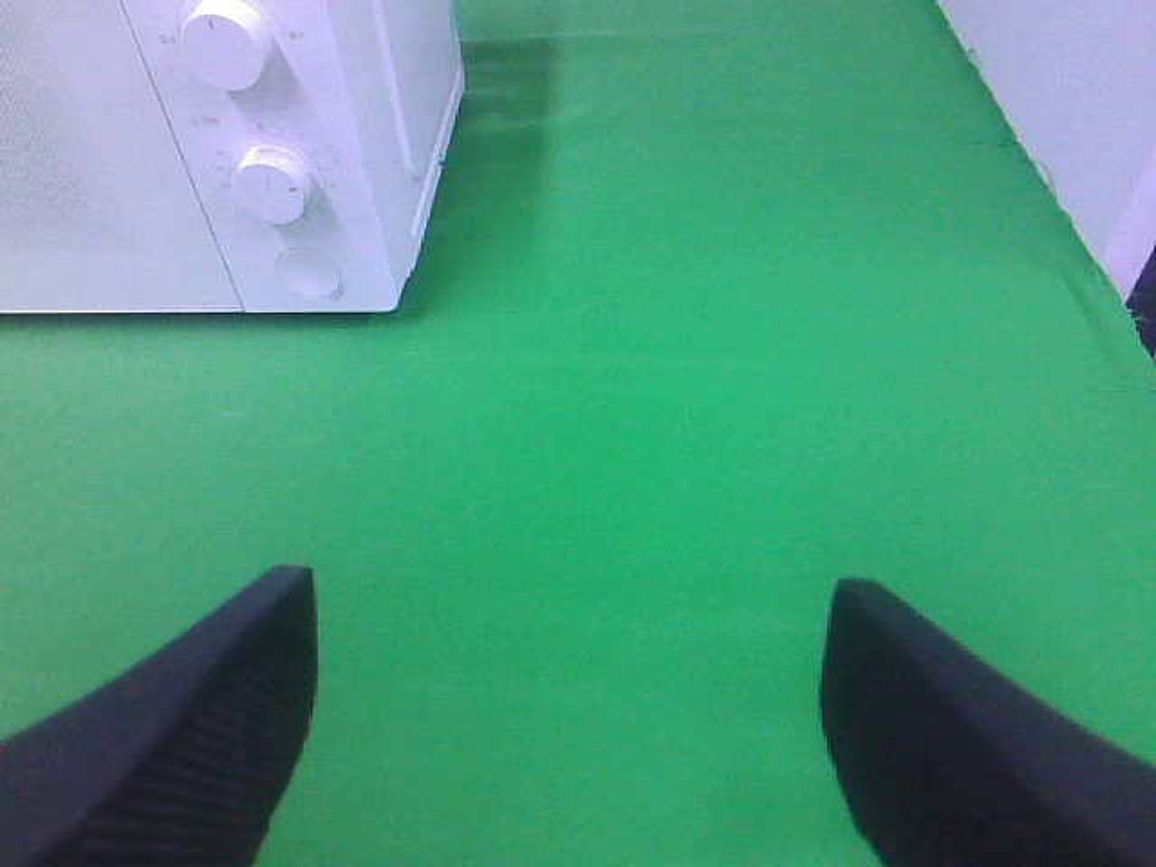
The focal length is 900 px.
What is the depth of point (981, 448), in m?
0.459
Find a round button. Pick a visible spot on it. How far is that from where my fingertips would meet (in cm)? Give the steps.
Where the fingertips would meet: pixel (579, 633), depth: about 12.0 cm
Round button: pixel (307, 270), depth: about 51.8 cm
Forward = object depth - fingertip depth = 51.8 - 12.0 = 39.8 cm
Right of the fingertips: about -15.5 cm
Down from the fingertips: about -10.5 cm
Total distance = sqrt(forward^2 + right^2 + down^2) = sqrt(39.8^2 + (-15.5)^2 + (-10.5)^2) = 44.0 cm
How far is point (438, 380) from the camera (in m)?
0.514
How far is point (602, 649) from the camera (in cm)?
39.0
